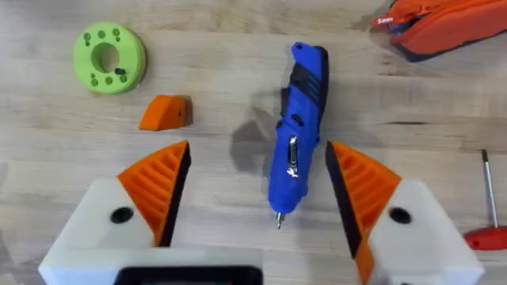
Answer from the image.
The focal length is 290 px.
Say the depth of the green disc.
370mm.
Give your best guess for how wide the green disc is.
89mm.
